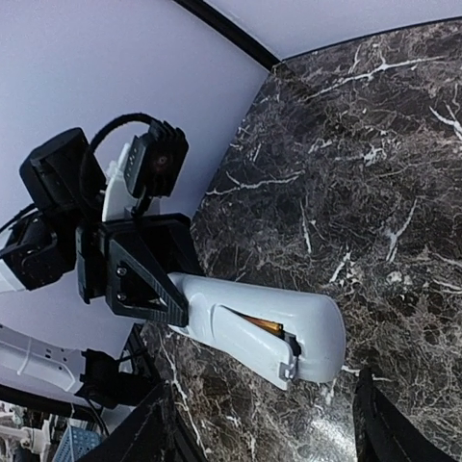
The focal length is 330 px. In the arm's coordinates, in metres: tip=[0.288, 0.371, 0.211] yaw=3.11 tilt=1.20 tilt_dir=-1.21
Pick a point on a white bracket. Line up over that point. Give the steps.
White bracket: at (116, 192)
Spot straight below the gripper: (445, 397)
Gap right in the picture: about -0.128 m
Gap up in the picture: about 0.146 m
Picture right, in the arm's axes = (cos(yaw), sin(yaw)) = (cos(3.11), sin(3.11)) = (-1.000, 0.032)
Picture up, in the arm's axes = (-sin(yaw), cos(yaw)) = (-0.032, -1.000)
Move = gap right * picture right + gap up * picture up = -0.128 * (-1.000, 0.032) + 0.146 * (-0.032, -1.000) = (0.123, -0.150) m
Target = tip + move = (0.288, 0.371) + (0.123, -0.150) = (0.411, 0.221) m
Length of the move = sqrt(0.123^2 + (-0.150)^2) = 0.194 m
Lined up to begin with (within 0.02 m)? 0.194 >= 0.02, so no
